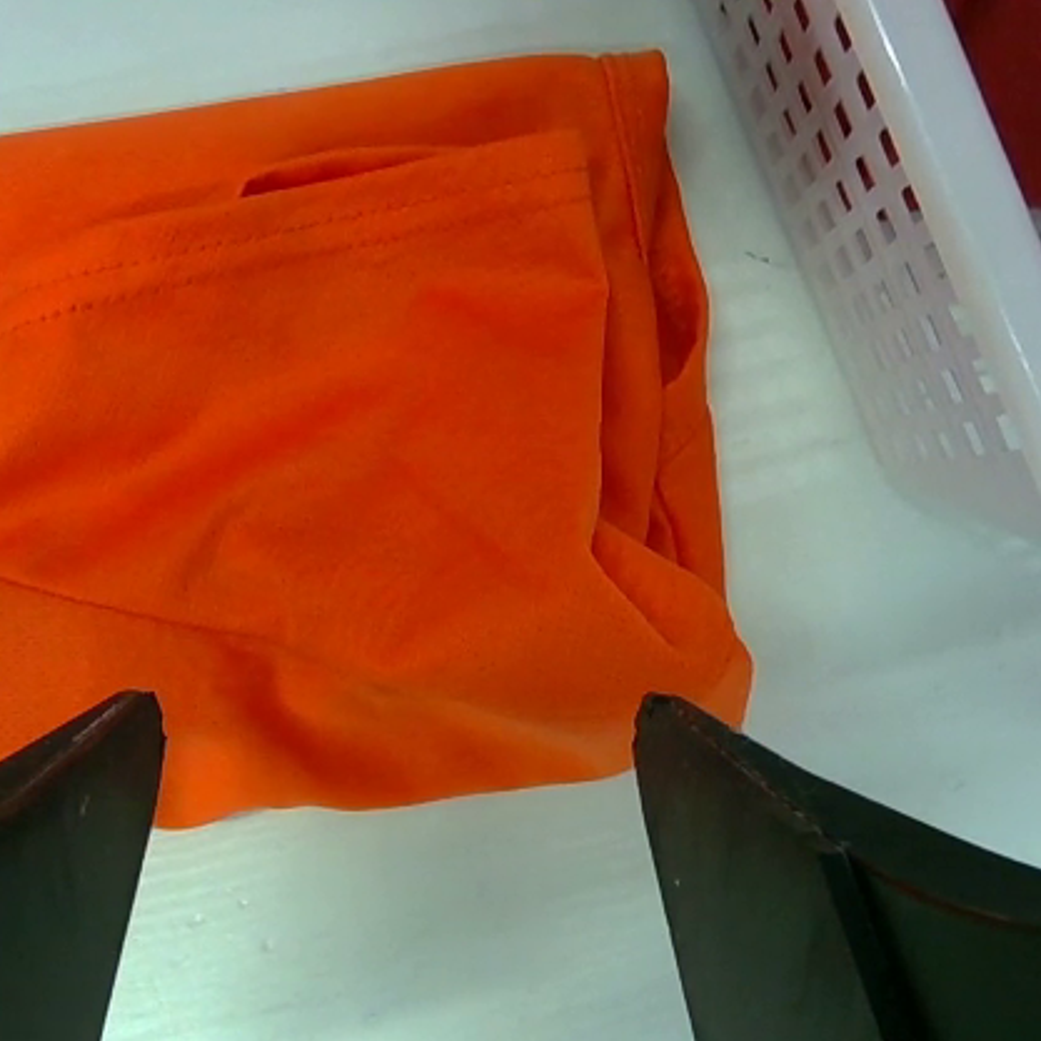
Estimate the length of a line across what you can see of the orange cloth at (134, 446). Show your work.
True span ≈ 15.9 cm
Edges: (92, 125), (184, 825)
Span in the image = √((184 − 92)² + (825 − 125)²) = 706 px
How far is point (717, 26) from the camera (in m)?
0.224
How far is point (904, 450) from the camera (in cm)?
21.7
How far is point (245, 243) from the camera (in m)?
0.197
